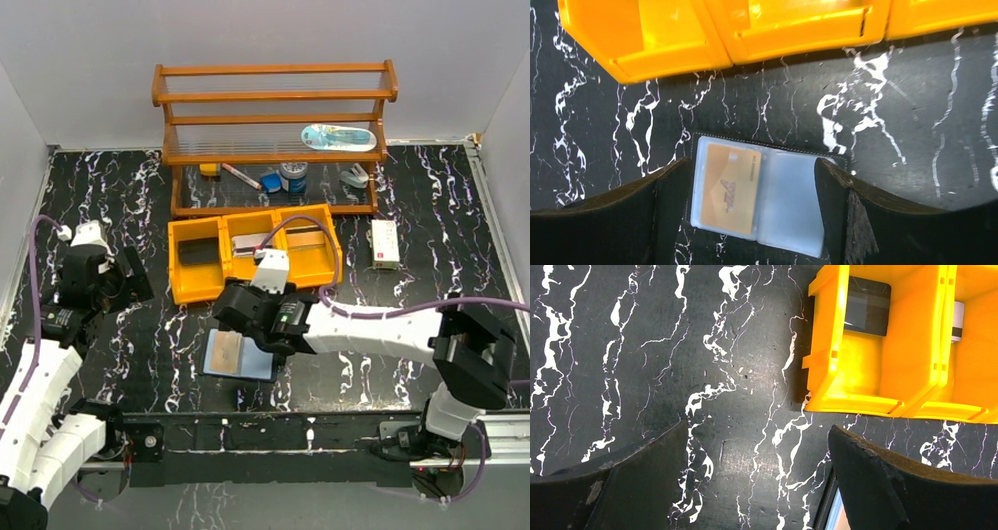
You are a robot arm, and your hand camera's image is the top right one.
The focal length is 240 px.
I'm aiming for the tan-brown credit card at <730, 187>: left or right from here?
left
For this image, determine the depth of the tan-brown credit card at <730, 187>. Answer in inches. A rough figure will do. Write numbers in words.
nine inches
